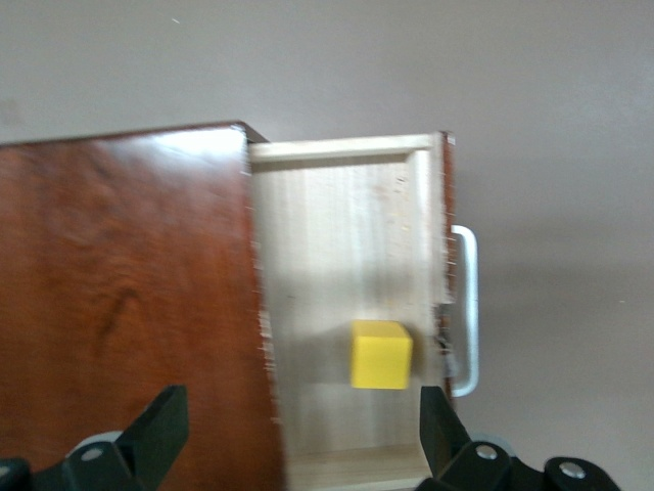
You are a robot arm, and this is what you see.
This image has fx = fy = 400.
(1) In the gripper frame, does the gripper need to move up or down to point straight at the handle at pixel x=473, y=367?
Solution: Down
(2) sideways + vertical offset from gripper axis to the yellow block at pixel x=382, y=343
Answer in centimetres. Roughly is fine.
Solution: Right: 6 centimetres; down: 4 centimetres
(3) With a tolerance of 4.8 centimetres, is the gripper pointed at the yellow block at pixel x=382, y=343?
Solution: Nope
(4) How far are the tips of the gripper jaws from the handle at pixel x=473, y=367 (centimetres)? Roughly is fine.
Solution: 27 centimetres
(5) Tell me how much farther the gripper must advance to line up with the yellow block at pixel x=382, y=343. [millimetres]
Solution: 182 millimetres
